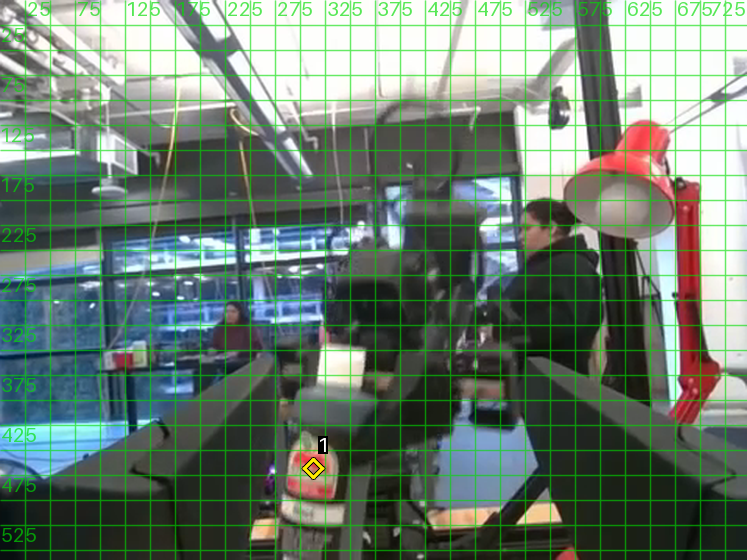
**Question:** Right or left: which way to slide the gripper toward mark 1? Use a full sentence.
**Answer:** Mark 1 lies to the gripper's left.

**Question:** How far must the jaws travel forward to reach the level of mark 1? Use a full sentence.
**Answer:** The approach-axis offset between the TCP and mark 1 is 5.0 inches.

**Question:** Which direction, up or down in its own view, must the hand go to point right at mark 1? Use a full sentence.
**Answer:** Judging by the wrist camera, the tool tip reaches alignment with mark 1 by moving down.

